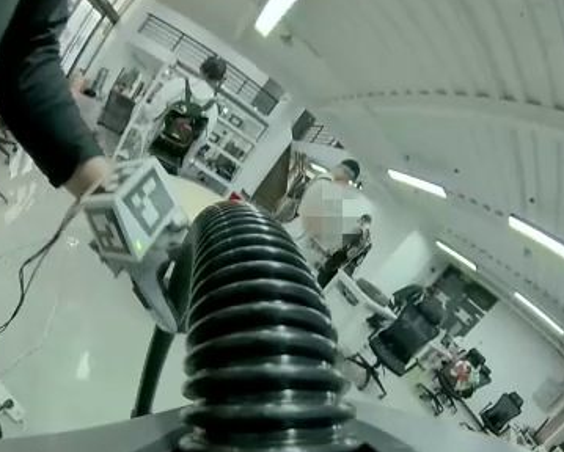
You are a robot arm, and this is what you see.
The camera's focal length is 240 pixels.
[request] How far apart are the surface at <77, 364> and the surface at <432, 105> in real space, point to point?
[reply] Somewhere around 3.47m.
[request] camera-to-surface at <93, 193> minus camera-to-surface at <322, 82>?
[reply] Depth difference is -3.51m.
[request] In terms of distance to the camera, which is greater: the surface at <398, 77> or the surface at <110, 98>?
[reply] The surface at <110, 98>, by depth.
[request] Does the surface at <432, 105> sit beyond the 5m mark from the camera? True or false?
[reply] false
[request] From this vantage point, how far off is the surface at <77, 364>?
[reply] It's about 0.76m away.
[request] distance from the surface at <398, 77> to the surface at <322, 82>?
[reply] Somewhere around 1.55m.
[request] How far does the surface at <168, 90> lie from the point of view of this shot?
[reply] Estimated at 1.89m.
